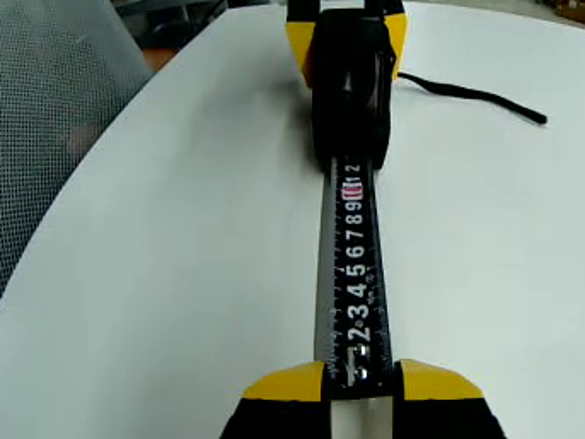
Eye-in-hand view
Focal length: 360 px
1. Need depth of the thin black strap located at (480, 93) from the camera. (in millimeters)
258 millimeters
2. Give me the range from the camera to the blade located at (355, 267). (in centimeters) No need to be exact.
15 centimeters
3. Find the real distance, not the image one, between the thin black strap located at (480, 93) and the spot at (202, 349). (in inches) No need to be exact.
11 inches
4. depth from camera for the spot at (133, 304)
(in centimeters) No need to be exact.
16 centimeters
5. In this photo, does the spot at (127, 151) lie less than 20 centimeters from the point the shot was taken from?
No
